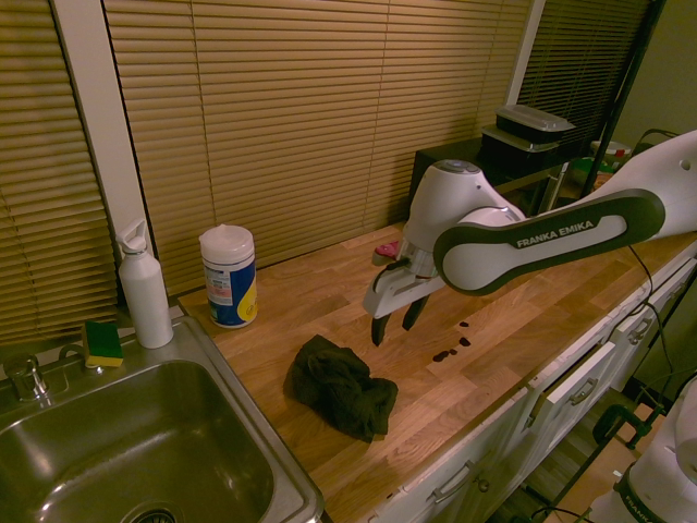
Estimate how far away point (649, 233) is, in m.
0.473
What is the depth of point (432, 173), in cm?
63.9
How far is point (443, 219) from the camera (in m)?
0.645
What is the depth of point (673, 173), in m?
0.464
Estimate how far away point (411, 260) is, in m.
0.699
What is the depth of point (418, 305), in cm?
82.6
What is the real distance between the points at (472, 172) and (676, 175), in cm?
23.7
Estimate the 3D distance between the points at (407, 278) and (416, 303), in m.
0.142
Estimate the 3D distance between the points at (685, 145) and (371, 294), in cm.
44.1
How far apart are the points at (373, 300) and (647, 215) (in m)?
0.386
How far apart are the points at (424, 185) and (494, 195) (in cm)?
10.3
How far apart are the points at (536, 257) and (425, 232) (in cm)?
18.7
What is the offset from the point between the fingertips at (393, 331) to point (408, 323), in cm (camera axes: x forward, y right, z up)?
2.1, 3.2, 1.4
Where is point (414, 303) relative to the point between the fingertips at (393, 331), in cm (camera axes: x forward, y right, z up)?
-0.3, 3.9, 5.5
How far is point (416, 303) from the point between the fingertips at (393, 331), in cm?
7.0
